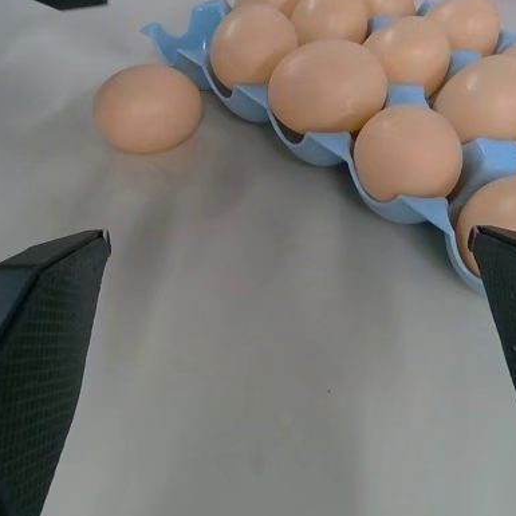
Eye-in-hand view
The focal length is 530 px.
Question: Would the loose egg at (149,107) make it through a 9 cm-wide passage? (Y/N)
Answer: Y

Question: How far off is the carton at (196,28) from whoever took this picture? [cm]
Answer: approx. 30.8 cm

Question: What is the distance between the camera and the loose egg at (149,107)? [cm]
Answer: approx. 24.2 cm

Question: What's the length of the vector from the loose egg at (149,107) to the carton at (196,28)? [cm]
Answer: approx. 8.9 cm

